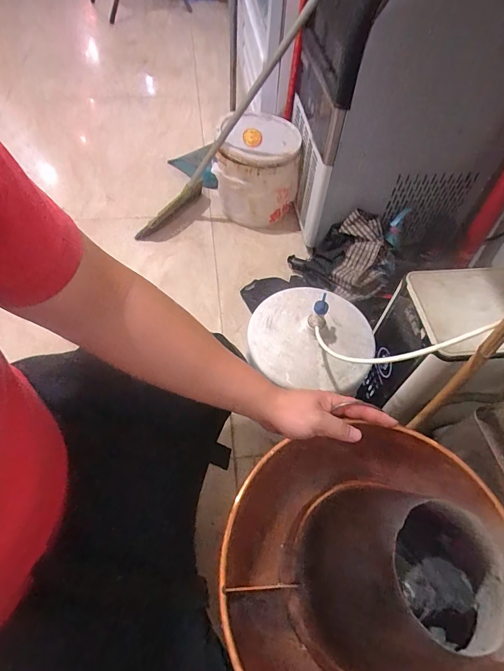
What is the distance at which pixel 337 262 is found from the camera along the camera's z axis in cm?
103.7

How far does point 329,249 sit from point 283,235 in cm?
20.0

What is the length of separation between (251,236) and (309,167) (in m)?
0.287

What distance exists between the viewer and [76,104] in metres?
1.527

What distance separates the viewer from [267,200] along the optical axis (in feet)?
3.788

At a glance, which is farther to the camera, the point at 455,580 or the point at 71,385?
the point at 71,385

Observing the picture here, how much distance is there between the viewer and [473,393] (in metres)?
0.649

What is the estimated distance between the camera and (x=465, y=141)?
0.939m

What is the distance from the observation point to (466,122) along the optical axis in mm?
888

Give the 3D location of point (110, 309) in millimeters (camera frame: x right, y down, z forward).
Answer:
(-138, -25, 370)

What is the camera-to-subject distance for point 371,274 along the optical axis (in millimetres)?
1008

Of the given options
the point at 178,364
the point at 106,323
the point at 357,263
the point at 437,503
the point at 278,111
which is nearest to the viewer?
the point at 437,503

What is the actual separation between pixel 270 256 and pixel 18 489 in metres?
1.006

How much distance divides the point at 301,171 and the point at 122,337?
37.77 inches

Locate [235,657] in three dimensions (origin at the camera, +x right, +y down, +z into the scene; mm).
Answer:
(-15, 296, 349)

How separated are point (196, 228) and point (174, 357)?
0.926 m

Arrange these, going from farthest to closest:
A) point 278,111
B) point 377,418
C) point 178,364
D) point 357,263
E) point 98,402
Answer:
point 278,111 > point 357,263 > point 98,402 > point 377,418 > point 178,364

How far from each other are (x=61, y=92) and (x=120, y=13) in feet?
3.268

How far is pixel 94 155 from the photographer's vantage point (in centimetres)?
142.6

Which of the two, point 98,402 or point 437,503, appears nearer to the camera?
point 437,503

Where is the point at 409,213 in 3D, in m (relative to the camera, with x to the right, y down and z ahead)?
(0.456, -0.354, 1.099)

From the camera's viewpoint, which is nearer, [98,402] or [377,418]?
[377,418]

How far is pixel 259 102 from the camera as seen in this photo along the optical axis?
1.225m
